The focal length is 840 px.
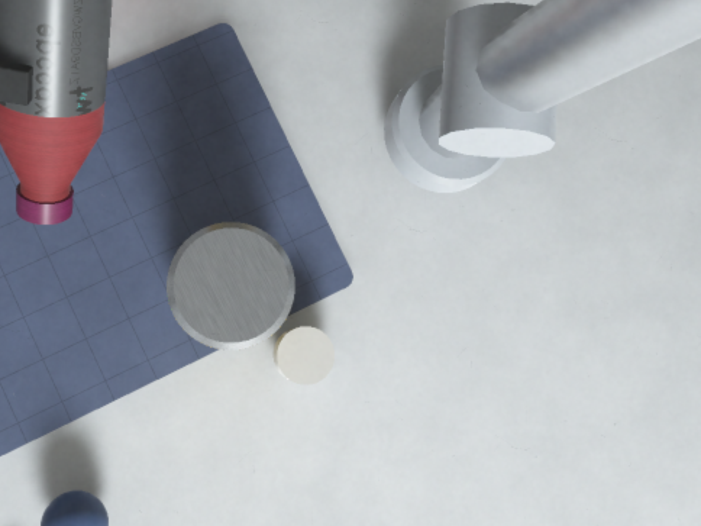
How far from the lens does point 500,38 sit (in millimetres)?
450

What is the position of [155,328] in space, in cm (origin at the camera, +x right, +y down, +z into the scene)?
(-13.5, 4.5, 57.3)

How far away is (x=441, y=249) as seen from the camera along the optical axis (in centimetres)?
61.5

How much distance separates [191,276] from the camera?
1.550 feet

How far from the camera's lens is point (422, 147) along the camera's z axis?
1.915 feet

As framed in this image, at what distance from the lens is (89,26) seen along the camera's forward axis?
1.238ft

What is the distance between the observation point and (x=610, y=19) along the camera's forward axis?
1.190ft

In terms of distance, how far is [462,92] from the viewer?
18.74 inches

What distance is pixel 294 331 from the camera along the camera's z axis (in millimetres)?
556

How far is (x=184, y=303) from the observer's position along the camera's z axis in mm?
470

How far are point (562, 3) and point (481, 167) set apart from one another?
20.4 centimetres

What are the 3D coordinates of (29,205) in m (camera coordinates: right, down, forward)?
(-0.170, -0.031, 0.433)

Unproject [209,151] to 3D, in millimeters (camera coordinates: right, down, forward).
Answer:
(-101, -80, 591)

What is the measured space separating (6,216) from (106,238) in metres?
0.070
